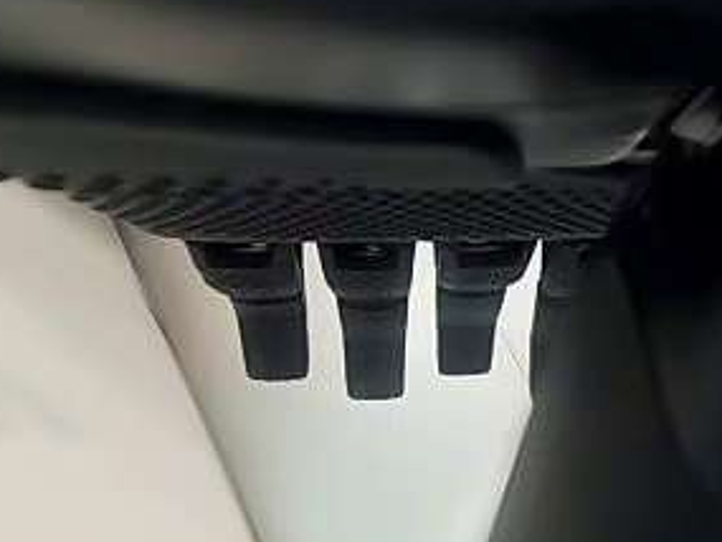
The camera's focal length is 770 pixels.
depth at the surface at (203, 393): 46.9 cm
range to the surface at (186, 368): 47.3 cm
lens-to-surface at (150, 18) distance: 6.2 cm
3D dist the surface at (158, 474) to the surface at (556, 110): 37.4 cm
